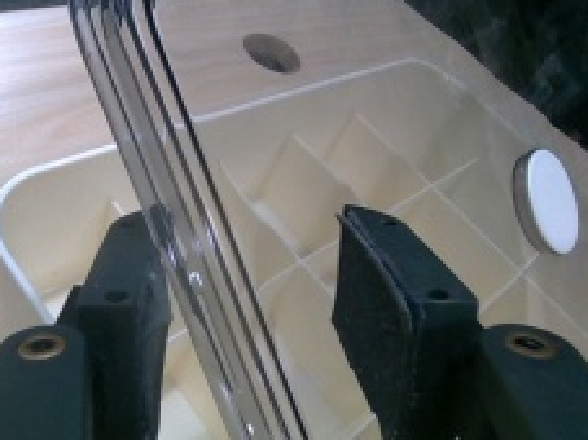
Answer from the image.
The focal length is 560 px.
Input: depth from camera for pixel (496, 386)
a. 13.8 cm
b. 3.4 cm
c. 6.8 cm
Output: c.
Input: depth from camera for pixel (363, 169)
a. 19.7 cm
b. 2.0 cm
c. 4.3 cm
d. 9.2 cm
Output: a.
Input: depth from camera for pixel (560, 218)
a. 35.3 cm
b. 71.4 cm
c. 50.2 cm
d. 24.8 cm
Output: d.
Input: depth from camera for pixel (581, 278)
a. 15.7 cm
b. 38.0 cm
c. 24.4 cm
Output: c.
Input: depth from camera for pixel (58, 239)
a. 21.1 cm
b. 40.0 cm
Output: a.
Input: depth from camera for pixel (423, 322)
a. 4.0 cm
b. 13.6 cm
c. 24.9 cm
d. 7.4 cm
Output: d.
